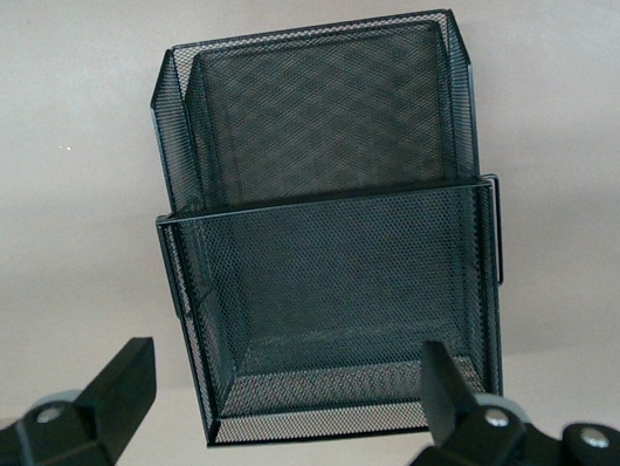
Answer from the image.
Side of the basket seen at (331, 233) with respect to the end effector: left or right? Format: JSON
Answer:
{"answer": "right"}
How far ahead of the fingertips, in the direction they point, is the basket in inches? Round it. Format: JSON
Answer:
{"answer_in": 12}
